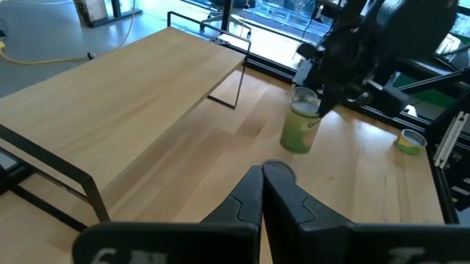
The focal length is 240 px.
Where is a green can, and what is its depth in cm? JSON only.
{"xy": [302, 119], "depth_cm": 46.0}
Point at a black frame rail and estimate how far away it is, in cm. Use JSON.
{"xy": [232, 105], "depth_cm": 61.6}
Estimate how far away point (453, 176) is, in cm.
70.5
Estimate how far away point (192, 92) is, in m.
0.381
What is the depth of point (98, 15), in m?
2.493
